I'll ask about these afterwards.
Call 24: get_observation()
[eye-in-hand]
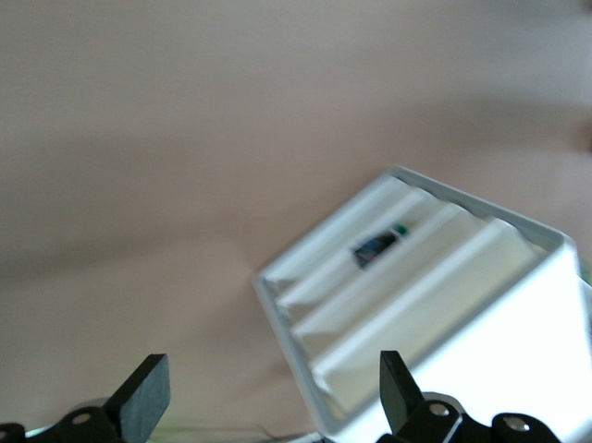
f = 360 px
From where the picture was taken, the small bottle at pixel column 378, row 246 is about 47.6cm away.
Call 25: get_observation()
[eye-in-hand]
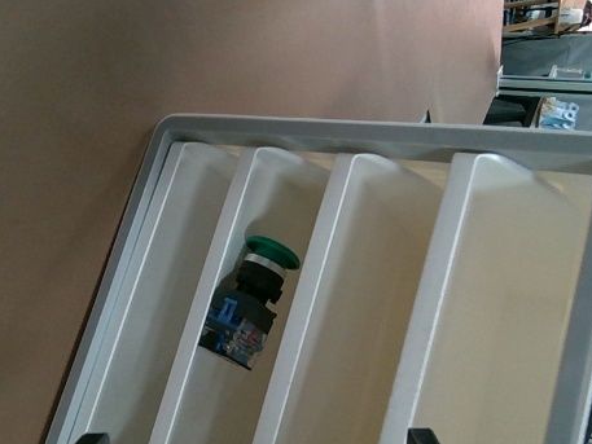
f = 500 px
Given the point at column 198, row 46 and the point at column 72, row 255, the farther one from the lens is the point at column 198, row 46.
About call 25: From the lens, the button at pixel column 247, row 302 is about 30.2cm away.
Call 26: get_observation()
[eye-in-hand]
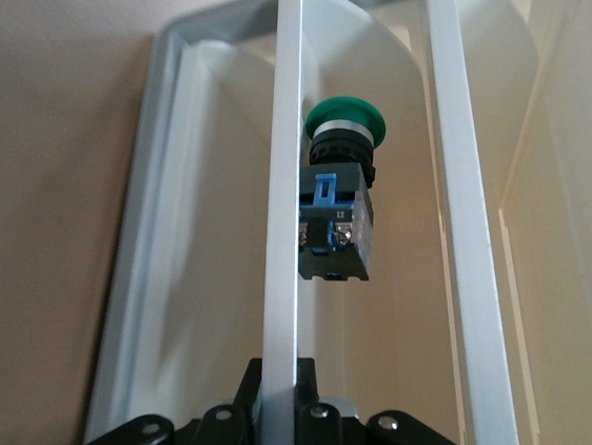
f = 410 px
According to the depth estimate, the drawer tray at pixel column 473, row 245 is 13.3cm from the camera.
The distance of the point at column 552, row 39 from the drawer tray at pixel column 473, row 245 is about 15.2cm.
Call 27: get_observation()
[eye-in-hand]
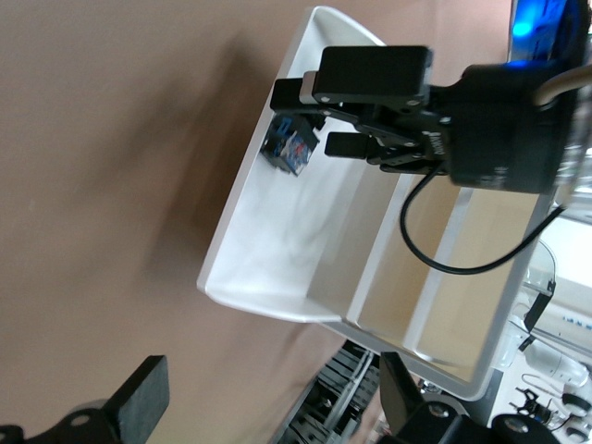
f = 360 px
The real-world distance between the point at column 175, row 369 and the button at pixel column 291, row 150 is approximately 30.1cm.
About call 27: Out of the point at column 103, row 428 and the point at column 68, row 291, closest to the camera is the point at column 103, row 428.
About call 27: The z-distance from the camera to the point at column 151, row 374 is 13.3cm.
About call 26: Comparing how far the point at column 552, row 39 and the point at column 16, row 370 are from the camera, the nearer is the point at column 16, row 370.
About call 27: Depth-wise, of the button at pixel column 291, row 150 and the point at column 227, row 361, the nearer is the button at pixel column 291, row 150.
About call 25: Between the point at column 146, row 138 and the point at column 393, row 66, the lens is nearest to the point at column 146, row 138.
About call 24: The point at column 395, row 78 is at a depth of 50.6cm.
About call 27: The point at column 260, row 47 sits 37.0cm from the camera.
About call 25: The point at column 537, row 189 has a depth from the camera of 25.0cm.
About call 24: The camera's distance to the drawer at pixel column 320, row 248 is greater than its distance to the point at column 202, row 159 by 8.9cm.
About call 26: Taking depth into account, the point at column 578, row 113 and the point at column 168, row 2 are 23.6cm apart.
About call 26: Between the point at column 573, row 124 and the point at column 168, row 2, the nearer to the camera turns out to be the point at column 573, row 124.
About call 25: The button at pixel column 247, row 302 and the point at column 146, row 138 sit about 14.4cm from each other.
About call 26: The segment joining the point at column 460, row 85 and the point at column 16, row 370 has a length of 19.3cm.
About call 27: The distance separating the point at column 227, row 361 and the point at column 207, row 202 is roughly 24.9cm.
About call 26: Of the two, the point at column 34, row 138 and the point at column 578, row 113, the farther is the point at column 578, row 113.
